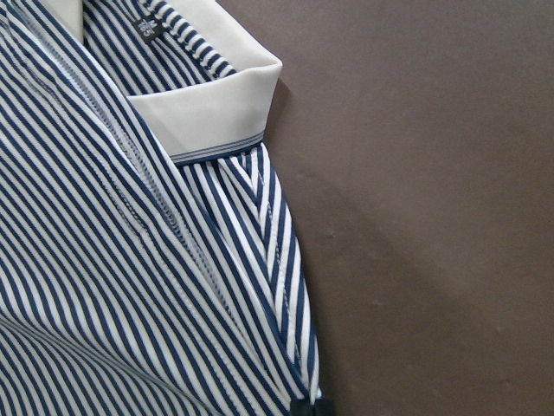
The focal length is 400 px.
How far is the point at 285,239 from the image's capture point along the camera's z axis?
20.0 centimetres

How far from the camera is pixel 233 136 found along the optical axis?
0.688ft

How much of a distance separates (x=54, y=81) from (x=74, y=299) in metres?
0.120

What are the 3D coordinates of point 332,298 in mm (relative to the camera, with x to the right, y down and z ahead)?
(28, 47, 203)

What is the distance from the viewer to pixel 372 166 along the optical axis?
205 millimetres

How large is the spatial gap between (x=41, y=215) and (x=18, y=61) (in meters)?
0.092

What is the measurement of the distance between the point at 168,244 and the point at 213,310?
40 millimetres

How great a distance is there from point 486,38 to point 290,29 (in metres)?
0.101

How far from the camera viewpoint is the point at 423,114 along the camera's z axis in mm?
203

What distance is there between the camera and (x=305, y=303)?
0.191 m

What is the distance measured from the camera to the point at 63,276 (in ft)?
0.690

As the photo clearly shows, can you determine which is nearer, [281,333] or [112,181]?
[281,333]

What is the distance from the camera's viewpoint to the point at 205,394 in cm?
18.7

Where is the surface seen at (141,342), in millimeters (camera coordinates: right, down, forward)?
(-66, 66, 194)

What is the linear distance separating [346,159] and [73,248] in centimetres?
15.1

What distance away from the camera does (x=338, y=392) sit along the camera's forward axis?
19.9cm

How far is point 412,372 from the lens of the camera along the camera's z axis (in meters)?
0.193

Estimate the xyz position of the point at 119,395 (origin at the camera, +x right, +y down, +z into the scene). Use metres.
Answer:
(-0.081, 0.097, 0.204)

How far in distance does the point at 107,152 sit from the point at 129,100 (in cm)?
3.1
